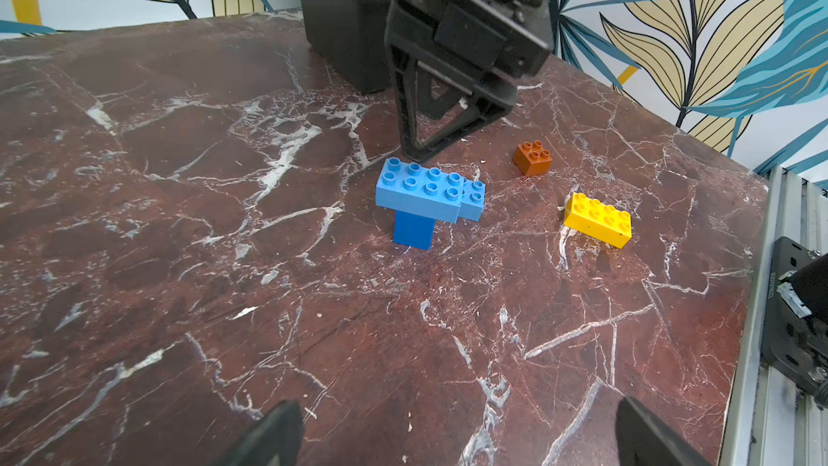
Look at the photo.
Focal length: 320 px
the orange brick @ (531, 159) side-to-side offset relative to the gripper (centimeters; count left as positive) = -8.7
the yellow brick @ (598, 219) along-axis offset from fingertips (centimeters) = 23.3
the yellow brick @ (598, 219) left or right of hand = right
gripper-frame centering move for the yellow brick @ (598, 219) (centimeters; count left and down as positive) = [-14.5, 5.3]
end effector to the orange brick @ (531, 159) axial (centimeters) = 29.8
